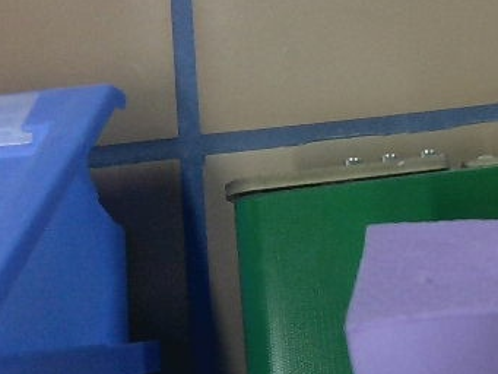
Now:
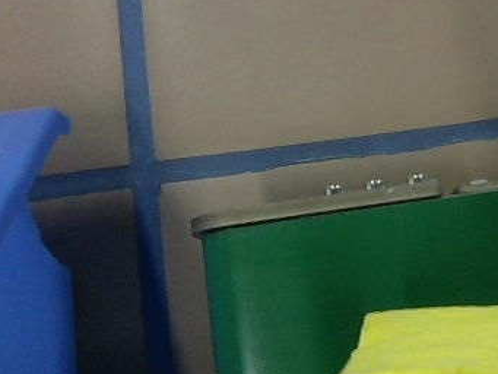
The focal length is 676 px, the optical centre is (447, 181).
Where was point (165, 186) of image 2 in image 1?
[209, 157]
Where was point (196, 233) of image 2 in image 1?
[229, 196]
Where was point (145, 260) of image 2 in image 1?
[189, 224]
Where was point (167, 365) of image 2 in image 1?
[206, 318]
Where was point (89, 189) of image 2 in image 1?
[142, 158]
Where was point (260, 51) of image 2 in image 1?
[296, 36]
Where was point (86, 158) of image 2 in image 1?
[140, 131]
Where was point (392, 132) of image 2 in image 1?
[415, 112]
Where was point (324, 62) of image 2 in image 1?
[355, 46]
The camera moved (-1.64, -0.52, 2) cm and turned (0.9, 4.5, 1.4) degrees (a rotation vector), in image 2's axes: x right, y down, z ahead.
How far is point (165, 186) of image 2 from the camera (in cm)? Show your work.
Same point in image 1: (209, 157)
Lens distortion: small
Corrected for the turn = (209, 157) rotated by (-0.9, -4.5, -1.4) degrees = (147, 174)
Shift in x = 147 - 165 = -18 px
Pixels from centre = 147 - 447 = -300 px
Depth = (focal length * move right - pixels from centre * move ahead) / shift = (676 * (-1.64) - (-300) * 2) / (-18) = (-1108.64 - (-600)) / (-18) = -508.64 / (-18) = 28.3 cm
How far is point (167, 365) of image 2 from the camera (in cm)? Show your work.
Same point in image 1: (206, 318)
Lens distortion: small
Corrected for the turn = (206, 318) rotated by (-0.9, -4.5, -1.4) degrees = (147, 340)
Shift in y = 340 - 365 = -25 px
Pixels from centre = 340 - 181 = 159 px
Depth = (focal length * move down - pixels from centre * move ahead) / shift = (676 * (-0.52) - 159 * 2) / (-25) = (-351.52 - 318) / (-25) = -669.52 / (-25) = 26.8 cm
